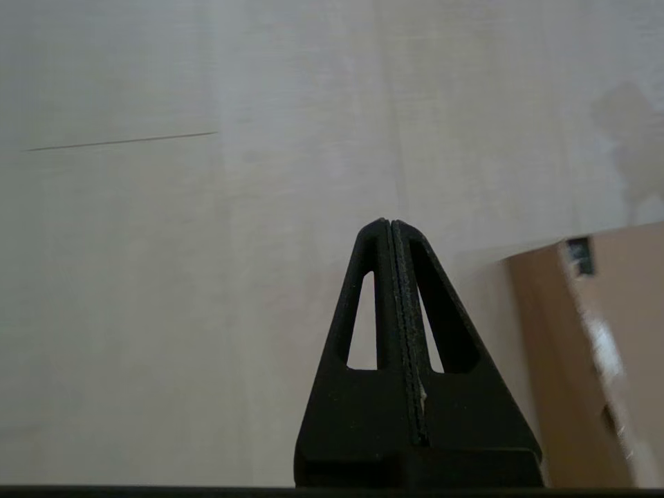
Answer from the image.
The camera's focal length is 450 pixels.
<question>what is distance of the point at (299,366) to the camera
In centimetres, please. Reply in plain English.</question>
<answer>Relative to the camera, the point at (299,366) sits at a depth of 37.5 cm.</answer>
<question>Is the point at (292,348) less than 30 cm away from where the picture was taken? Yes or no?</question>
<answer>No.</answer>
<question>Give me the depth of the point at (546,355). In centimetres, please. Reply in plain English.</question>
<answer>From the viewpoint of this photo, the point at (546,355) is 37.3 cm away.</answer>
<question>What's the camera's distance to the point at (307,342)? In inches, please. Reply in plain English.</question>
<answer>Along the camera's viewing axis, the point at (307,342) is 14.8 in out.</answer>
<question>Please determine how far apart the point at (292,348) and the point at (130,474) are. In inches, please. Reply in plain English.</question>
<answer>The point at (130,474) lies at a distance from the point at (292,348) of about 6.2 in.</answer>
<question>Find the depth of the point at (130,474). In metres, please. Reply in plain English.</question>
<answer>The depth of the point at (130,474) is 0.354 m.</answer>
